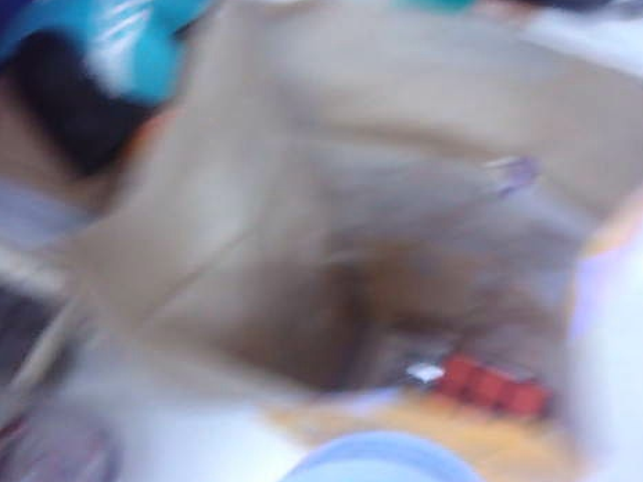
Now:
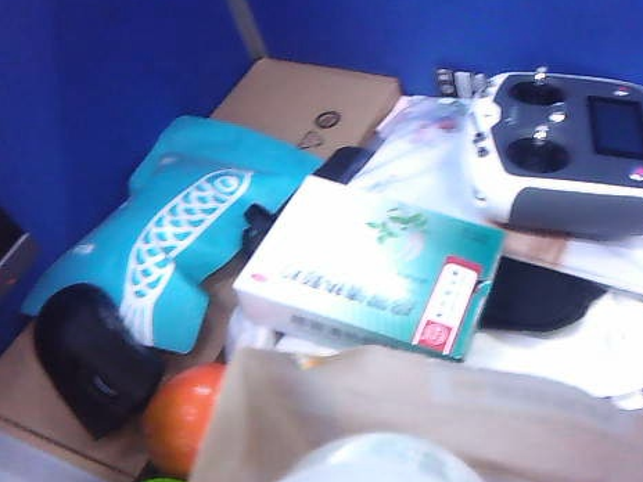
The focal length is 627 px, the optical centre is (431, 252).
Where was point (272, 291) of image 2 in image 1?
hidden
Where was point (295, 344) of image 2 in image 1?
hidden
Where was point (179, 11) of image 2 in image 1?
out of view
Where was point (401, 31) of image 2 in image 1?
out of view
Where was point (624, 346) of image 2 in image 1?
hidden
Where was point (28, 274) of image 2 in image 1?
out of view
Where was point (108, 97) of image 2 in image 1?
out of view
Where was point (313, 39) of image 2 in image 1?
out of view
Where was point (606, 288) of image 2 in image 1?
hidden
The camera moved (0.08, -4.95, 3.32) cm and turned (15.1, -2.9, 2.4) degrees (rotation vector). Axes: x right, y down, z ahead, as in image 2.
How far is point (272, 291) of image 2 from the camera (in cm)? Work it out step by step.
Match in image 1: hidden, so can't triangulate
Depth ≈ 38.2 cm
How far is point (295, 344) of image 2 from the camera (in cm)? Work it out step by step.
Match in image 1: hidden, so can't triangulate
Depth ≈ 40.2 cm
